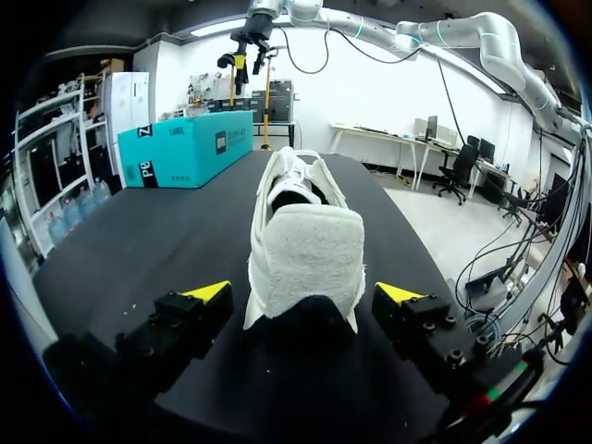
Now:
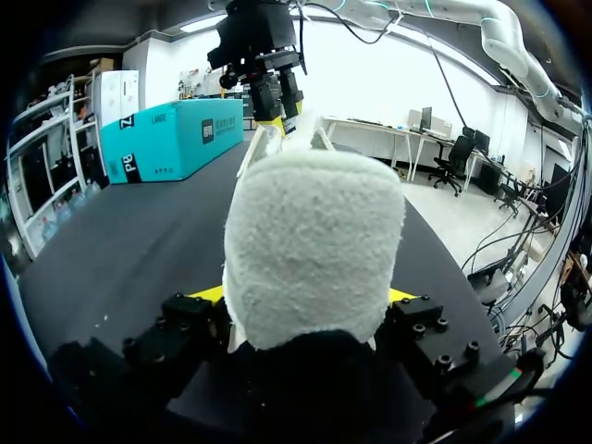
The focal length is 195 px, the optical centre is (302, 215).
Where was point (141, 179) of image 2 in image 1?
[158, 185]
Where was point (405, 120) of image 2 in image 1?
[411, 128]
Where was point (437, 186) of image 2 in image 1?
[442, 195]
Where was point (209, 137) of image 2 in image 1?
[222, 148]
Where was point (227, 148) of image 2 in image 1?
[238, 157]
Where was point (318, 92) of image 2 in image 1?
[326, 99]
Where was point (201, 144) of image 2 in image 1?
[215, 155]
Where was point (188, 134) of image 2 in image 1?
[203, 146]
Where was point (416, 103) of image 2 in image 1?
[421, 112]
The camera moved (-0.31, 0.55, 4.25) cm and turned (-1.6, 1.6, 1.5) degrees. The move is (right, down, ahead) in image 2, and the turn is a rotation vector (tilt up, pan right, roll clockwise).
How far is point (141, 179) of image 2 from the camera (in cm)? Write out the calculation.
In image 1: (158, 185)
Lens distortion: too large to triangulate
Estimated depth ≈ 31.8 cm
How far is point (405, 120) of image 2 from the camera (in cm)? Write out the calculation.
In image 1: (411, 128)
Lens distortion: too large to triangulate
Estimated depth ≈ 278.2 cm
